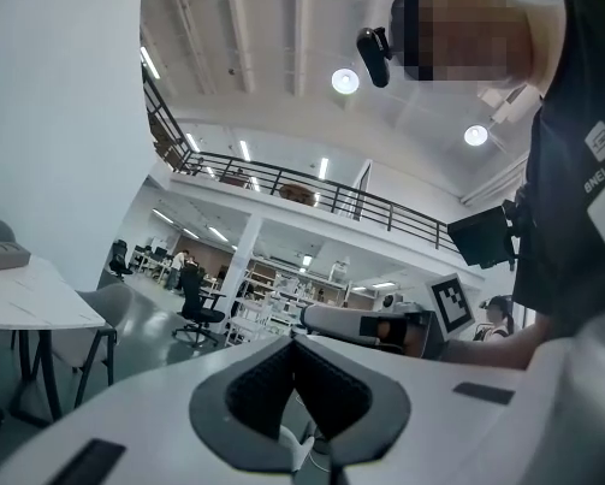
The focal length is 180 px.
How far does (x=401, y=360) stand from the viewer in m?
0.072

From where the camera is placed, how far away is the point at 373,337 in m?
0.149

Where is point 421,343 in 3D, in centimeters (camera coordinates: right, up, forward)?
(11.8, -9.8, 14.9)

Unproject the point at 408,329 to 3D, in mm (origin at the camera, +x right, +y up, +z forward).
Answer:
(103, -83, 155)

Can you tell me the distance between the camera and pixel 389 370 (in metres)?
0.068

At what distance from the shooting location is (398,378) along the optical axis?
0.061m

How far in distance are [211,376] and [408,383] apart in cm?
8.1

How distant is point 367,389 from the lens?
0.058 metres

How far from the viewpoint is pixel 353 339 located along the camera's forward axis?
0.482 ft

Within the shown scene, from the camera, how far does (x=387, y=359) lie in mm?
75

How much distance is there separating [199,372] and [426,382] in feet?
0.312

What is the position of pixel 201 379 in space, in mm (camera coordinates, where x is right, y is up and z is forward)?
(-41, -57, 58)

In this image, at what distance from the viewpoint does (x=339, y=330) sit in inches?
5.98

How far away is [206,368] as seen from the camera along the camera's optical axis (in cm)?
6.6
